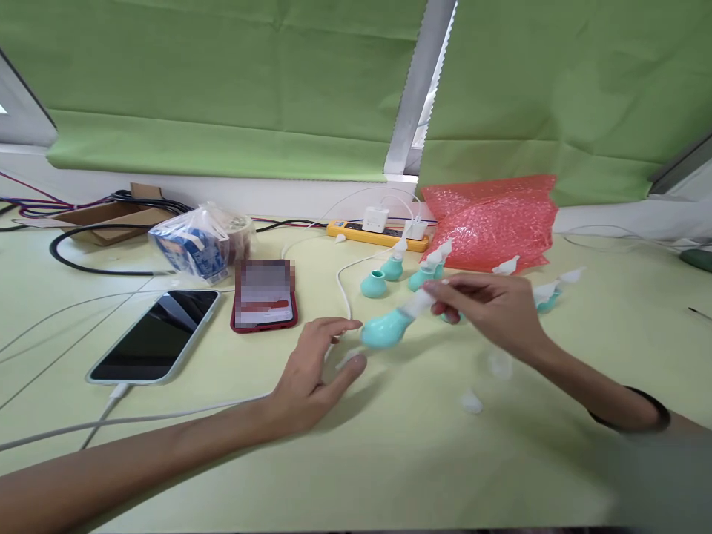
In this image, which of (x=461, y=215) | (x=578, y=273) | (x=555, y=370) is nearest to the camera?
(x=555, y=370)

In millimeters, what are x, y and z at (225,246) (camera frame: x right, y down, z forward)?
(-189, -39, 332)

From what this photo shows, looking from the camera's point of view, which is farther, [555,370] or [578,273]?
[578,273]

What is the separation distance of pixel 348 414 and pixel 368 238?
1.270 ft

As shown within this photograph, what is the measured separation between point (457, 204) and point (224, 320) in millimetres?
482

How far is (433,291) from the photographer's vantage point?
191 mm

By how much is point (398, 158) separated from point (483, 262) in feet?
1.20

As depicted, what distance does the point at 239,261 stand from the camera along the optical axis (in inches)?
13.78

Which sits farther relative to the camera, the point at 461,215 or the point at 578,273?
the point at 461,215

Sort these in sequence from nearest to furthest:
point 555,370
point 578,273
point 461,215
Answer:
point 555,370 → point 578,273 → point 461,215

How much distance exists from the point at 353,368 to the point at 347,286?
0.663 feet

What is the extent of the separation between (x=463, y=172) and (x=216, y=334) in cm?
59.6

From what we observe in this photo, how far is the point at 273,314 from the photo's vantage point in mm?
299

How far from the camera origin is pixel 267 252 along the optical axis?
0.44 metres

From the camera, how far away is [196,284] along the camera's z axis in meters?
0.34

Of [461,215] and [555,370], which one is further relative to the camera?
[461,215]

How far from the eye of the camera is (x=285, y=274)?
0.37m

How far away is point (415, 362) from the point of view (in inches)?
10.73

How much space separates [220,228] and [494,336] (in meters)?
0.34

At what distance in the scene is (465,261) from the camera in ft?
1.44

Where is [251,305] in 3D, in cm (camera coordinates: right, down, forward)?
(-14.1, 6.9, 31.0)

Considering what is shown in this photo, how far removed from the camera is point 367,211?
0.46m

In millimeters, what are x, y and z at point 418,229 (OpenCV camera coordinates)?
(123, -99, 474)
